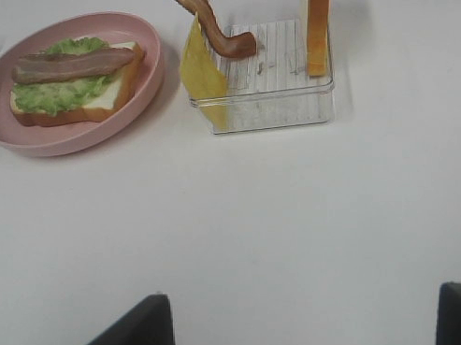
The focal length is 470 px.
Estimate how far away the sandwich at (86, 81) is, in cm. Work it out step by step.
Real span ≈ 12.1 cm
Edges: (14, 81), (136, 81)
Span in the image = 136 − 14 = 122 px
Distance = focal length × real span ÷ span in the image = 470 × 12.1 ÷ 122 = 46.6 cm
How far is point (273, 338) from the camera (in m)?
0.329
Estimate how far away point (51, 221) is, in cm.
41.6
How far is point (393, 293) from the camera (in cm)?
33.6
